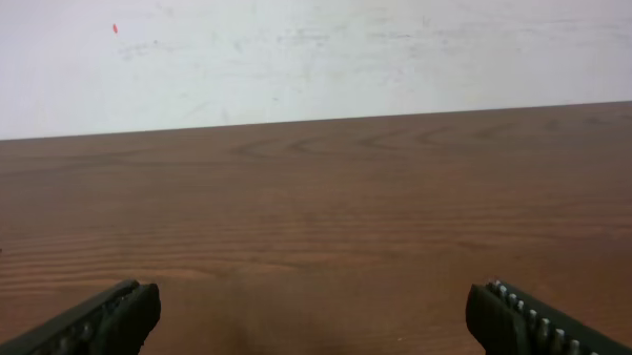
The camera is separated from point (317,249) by 0.344 meters.
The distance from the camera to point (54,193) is 0.432 meters.
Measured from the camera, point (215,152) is 0.520 meters away.
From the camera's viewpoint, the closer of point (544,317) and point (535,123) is point (544,317).
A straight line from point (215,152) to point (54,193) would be 0.210 meters long.
